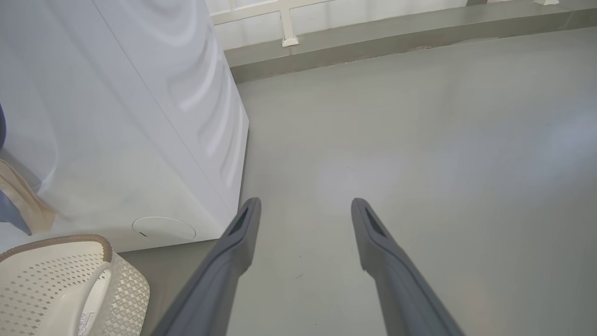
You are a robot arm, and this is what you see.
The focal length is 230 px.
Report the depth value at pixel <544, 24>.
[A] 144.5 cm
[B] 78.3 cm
B

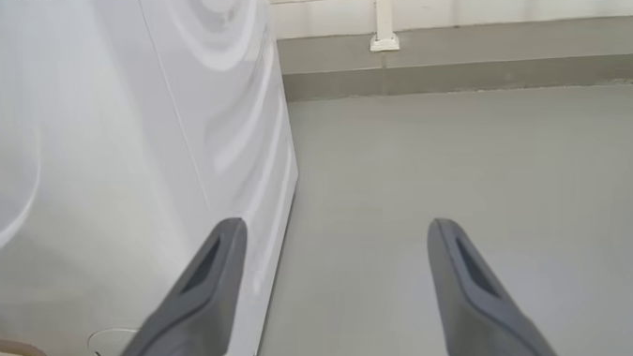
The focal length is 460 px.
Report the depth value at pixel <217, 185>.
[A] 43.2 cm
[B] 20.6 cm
A

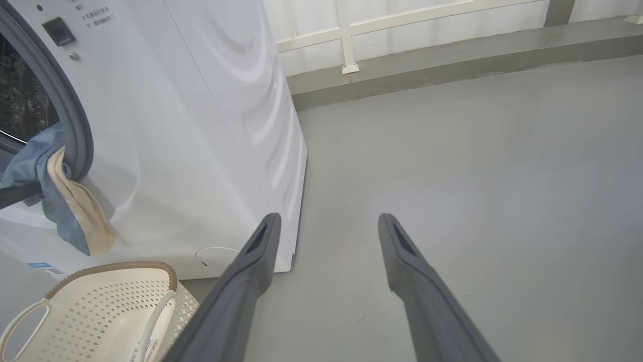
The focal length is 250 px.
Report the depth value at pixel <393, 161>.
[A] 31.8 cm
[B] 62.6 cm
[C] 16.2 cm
B

